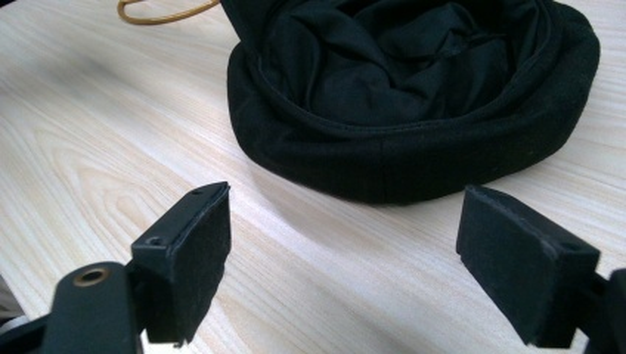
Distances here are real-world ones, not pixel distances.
A straight line from the spot at pixel (461, 204) to the spot at pixel (210, 195) would be 13.2 centimetres long.
The distance from the camera to the spot at pixel (136, 219) is 19.7 centimetres.
For the spot at pixel (318, 191) versus the spot at pixel (39, 162), the deeper object is the spot at pixel (39, 162).
The actual distance between the spot at pixel (535, 325) and the spot at pixel (136, 219) is close to 20.2 centimetres.
The camera sees the spot at pixel (461, 204) at a depth of 16.6 centimetres.
Measured from the camera, the spot at pixel (555, 316) is 6.6 centimetres away.
